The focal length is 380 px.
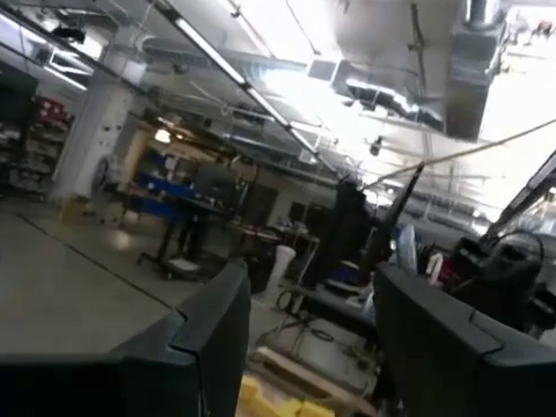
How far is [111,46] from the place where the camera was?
5.305 meters

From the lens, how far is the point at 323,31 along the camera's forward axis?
3595 millimetres

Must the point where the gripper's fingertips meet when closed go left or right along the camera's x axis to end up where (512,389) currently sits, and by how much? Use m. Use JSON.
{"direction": "right", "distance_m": 0.022}

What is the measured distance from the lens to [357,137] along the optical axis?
5.270 m

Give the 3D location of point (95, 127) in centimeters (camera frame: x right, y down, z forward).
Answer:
(-269.6, -118.8, 552.7)

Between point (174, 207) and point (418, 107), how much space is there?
10.755ft

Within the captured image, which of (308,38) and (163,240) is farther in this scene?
(163,240)

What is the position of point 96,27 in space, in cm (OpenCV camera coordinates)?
(-248.4, -248.2, 511.9)

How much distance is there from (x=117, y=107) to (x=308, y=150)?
294.8 centimetres

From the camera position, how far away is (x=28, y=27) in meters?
4.489

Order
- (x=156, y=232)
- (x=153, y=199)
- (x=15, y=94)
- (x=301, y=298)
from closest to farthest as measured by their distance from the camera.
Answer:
(x=301, y=298)
(x=15, y=94)
(x=153, y=199)
(x=156, y=232)

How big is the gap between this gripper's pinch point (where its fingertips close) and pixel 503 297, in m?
0.622

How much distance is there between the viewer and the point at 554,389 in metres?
0.045

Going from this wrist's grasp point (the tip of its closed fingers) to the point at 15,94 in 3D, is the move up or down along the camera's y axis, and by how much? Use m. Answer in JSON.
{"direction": "up", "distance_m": 0.864}

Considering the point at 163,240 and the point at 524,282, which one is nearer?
the point at 524,282

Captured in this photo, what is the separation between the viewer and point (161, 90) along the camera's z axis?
5.852 m

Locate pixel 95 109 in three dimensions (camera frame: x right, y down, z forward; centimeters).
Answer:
(-271.2, -147.0, 555.9)

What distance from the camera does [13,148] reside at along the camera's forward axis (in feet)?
8.989

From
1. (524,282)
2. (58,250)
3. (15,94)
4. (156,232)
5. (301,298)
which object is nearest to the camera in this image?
(524,282)

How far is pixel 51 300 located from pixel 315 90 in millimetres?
3321

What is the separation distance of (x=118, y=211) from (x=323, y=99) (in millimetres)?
3544

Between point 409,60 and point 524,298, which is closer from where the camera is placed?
point 524,298

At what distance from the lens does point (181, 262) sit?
516.1 centimetres

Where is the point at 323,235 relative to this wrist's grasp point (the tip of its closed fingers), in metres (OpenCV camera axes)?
(0.150, 0.076, 1.211)

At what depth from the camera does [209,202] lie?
495.6 centimetres

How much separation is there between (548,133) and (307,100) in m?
2.598

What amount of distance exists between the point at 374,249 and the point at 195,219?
4383mm
